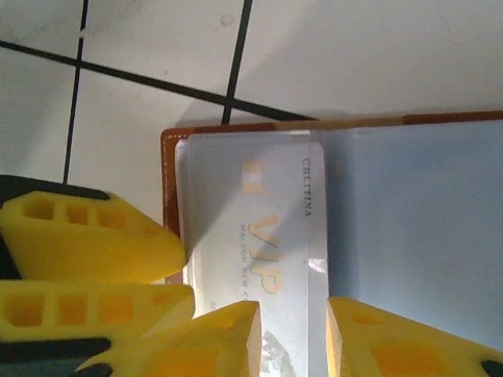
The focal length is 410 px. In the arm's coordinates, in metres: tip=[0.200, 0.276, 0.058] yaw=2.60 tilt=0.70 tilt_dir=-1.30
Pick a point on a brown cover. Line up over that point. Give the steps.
Brown cover: at (171, 175)
Going straight down, the gripper lands at: (358, 278)
Offset right in the image: about -0.081 m
Offset up in the image: about 0.033 m
Image right, in the arm's axes = (cos(yaw), sin(yaw)) = (cos(2.60), sin(2.60)) = (-0.857, 0.516)
Image up, in the arm's axes = (-sin(yaw), cos(yaw)) = (-0.516, -0.857)
Move = offset right * image right + offset up * image up = -0.081 * (-0.857, 0.516) + 0.033 * (-0.516, -0.857) = (0.052, -0.070) m
Target = tip + move = (0.200, 0.276) + (0.052, -0.070) = (0.252, 0.206) m
Length of the move = sqrt(0.052^2 + (-0.070)^2) = 0.087 m
Lined up to begin with (within 0.02 m)? 0.087 >= 0.02, so no
